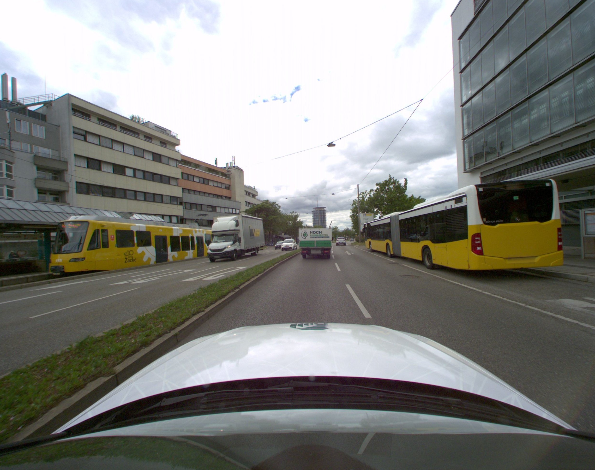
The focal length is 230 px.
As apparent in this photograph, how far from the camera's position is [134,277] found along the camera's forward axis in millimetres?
11842

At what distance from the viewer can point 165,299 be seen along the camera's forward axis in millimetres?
6225

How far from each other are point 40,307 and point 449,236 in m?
12.5

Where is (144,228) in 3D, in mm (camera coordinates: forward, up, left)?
(18358, 502, 11680)

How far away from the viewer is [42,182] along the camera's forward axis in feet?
103

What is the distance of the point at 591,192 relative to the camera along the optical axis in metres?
12.4

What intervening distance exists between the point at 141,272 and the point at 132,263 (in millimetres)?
4079

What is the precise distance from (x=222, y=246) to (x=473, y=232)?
15.8 meters

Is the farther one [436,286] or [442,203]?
[442,203]

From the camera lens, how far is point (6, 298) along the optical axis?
8.11 metres

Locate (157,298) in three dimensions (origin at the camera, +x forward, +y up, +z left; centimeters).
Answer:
(645, -169, 376)

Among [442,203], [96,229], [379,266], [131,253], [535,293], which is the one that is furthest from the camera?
[131,253]

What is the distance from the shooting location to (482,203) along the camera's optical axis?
687 centimetres

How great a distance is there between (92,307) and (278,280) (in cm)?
492

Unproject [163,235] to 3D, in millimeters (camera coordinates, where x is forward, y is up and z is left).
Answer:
(20350, -77, 11406)

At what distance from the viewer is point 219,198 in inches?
2598

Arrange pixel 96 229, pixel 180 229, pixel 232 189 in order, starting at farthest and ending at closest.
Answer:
1. pixel 232 189
2. pixel 180 229
3. pixel 96 229

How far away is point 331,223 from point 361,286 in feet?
25.9

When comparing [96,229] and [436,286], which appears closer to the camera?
[436,286]

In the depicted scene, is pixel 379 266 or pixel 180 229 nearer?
pixel 379 266

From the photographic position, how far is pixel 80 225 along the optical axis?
14.3 m

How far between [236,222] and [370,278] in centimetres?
1371

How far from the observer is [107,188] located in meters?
37.5
